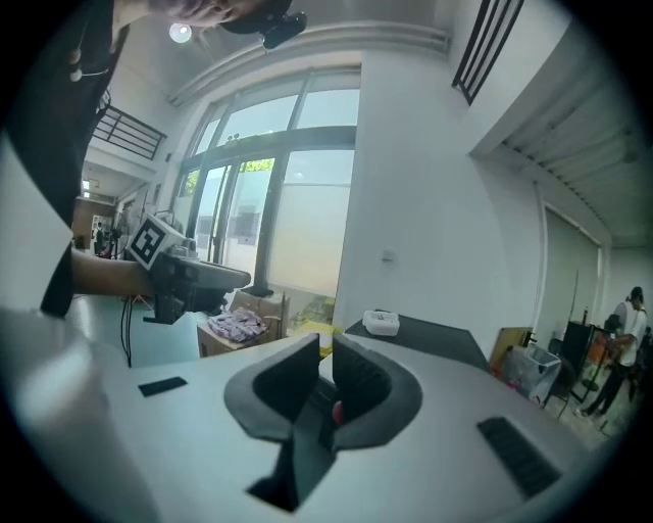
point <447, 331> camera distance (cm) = 66
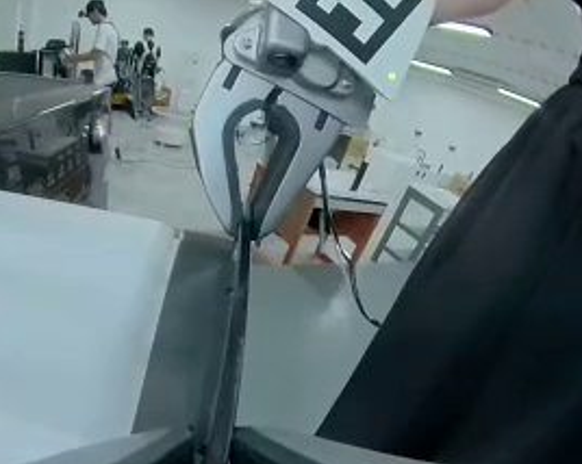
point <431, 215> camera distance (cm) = 303
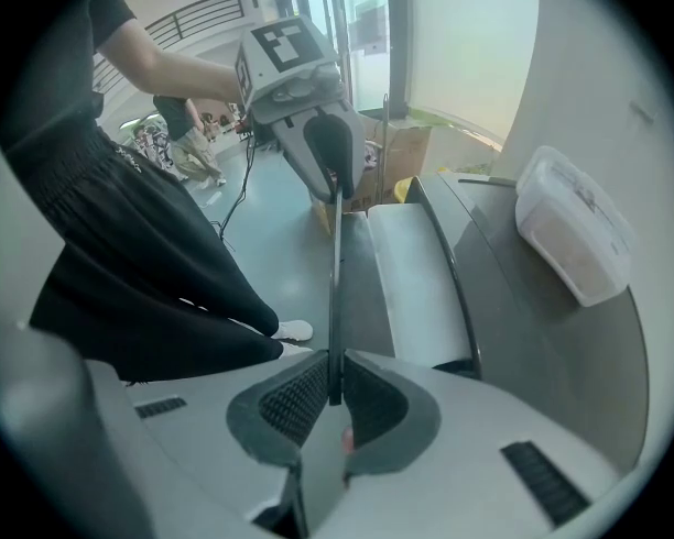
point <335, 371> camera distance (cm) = 10
